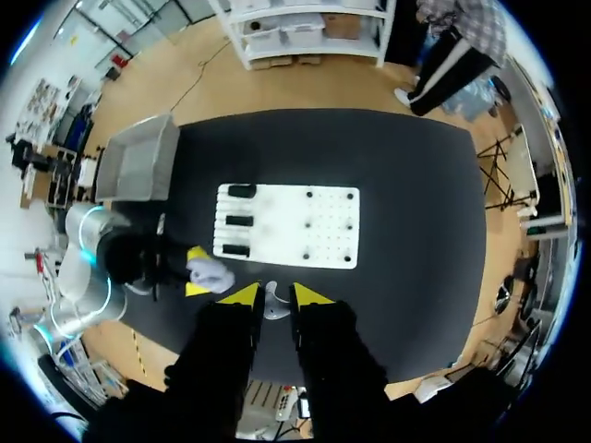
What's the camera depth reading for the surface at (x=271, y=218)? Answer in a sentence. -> The camera is 38.9 cm from the surface at (x=271, y=218).
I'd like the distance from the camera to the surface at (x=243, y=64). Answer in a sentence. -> The surface at (x=243, y=64) sits about 138.8 cm away.
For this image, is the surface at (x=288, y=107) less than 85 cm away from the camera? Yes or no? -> no
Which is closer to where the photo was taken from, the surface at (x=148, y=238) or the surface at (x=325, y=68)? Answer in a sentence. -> I'd say the surface at (x=148, y=238).
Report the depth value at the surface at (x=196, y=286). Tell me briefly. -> Looks like 21.4 cm.
